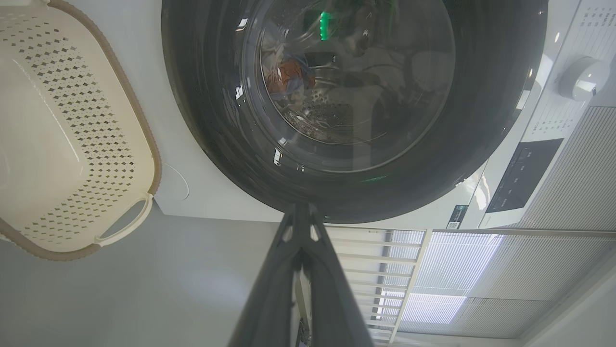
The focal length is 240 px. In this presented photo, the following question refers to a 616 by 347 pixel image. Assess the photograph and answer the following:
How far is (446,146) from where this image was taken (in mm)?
336

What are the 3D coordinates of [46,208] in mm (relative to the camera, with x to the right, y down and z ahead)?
(-404, 63, 341)

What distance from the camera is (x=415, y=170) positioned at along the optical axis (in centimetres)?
36.7

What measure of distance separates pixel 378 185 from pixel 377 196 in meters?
0.020

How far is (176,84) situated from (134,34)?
101mm

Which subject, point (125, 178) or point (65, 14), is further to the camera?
point (125, 178)

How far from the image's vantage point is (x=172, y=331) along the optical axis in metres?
0.610

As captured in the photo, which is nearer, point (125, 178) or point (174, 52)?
point (174, 52)

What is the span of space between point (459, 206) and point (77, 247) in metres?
0.593

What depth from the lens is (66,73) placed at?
0.329 m

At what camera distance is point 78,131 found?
0.379 meters

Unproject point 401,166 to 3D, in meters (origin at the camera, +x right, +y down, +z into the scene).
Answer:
(0.150, -0.003, 0.373)

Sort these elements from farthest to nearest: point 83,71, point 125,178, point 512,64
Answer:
1. point 125,178
2. point 83,71
3. point 512,64

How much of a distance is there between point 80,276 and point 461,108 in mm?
663

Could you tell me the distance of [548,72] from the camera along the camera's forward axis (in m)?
0.285

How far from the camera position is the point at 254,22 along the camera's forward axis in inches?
12.28

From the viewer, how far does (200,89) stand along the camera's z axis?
0.328 meters

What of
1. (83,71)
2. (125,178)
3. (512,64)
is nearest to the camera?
(512,64)

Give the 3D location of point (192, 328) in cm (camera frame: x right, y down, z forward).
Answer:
(-35.1, 49.1, 69.9)

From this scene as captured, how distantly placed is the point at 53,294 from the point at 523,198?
32.03 inches

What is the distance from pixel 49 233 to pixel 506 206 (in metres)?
0.735

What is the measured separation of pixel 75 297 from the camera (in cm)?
37.4

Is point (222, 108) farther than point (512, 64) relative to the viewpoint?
Yes
